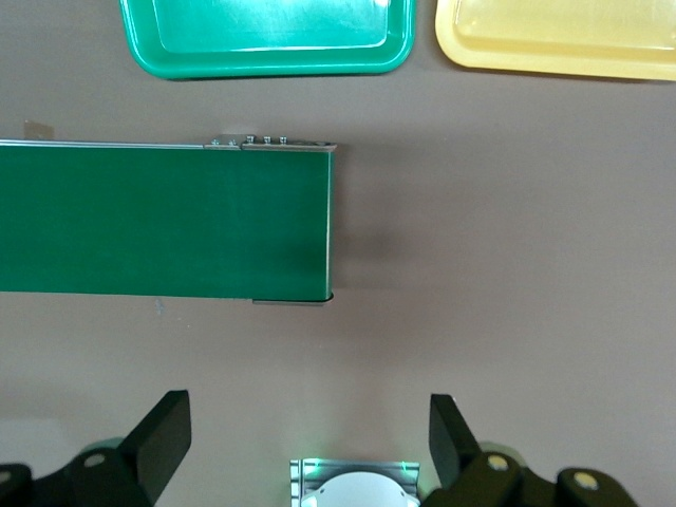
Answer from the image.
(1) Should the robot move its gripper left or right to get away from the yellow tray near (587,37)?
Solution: Left
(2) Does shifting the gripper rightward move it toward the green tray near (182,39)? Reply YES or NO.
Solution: NO
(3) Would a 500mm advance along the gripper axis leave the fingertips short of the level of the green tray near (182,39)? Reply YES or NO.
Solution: NO
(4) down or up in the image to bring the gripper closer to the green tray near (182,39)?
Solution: Up
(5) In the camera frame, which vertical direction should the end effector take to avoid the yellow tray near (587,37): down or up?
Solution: Down
